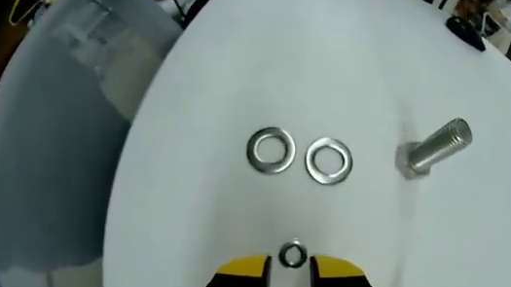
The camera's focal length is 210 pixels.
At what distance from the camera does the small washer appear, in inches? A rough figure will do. ~5 inches
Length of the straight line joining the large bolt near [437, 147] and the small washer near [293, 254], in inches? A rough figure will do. ~5 inches
